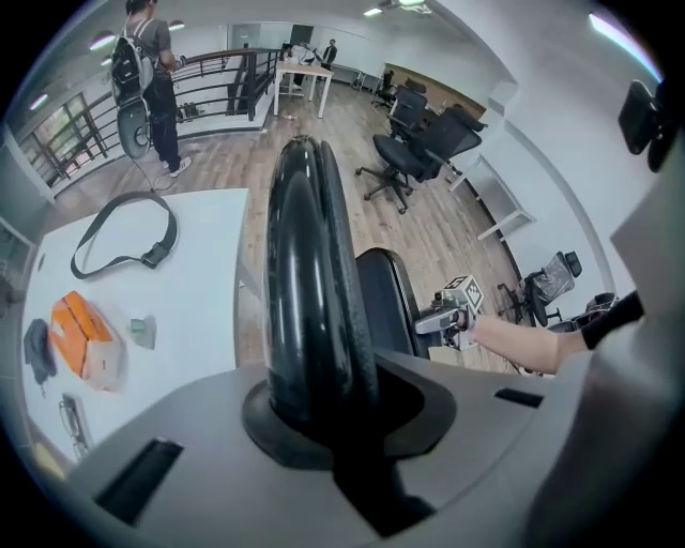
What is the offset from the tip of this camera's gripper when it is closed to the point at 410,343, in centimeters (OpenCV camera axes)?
(12.5, 8.7, 17.1)

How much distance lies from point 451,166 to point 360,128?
207.7 centimetres

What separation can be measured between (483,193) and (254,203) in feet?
12.225

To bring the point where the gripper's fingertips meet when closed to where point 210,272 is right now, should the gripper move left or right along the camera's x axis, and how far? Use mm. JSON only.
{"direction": "left", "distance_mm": 216}

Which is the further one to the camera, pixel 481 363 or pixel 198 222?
pixel 481 363

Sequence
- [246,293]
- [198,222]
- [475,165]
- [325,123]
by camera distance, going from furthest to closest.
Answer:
[325,123] → [475,165] → [246,293] → [198,222]

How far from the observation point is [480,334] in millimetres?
272

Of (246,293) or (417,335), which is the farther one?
(246,293)

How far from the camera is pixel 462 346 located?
276 mm

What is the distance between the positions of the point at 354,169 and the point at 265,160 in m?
0.949

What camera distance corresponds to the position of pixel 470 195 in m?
2.394

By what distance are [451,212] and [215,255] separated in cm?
248.0

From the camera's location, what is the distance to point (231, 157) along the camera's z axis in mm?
1266

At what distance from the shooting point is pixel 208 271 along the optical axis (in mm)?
214

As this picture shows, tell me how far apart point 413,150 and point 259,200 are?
5.026 feet

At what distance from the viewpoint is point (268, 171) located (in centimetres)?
129.7

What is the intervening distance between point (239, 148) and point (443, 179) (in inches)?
118.84

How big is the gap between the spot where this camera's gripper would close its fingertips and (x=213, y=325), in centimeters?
21.6

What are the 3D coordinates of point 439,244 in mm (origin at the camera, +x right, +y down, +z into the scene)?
(1025, -271, 1529)

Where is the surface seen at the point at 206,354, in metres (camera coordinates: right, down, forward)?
(-0.197, 0.123, 0.177)

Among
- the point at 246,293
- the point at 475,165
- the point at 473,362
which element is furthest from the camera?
the point at 475,165

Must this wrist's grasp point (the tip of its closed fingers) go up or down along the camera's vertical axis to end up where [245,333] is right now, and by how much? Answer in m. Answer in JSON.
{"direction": "down", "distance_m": 0.305}

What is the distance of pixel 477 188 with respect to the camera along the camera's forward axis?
2.397 meters

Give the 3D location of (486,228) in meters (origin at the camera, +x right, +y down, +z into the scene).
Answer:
(2.381, -0.689, 2.079)

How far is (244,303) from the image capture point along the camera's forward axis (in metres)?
0.864

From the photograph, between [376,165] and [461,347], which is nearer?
[461,347]

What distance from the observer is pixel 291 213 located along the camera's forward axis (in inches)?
2.89
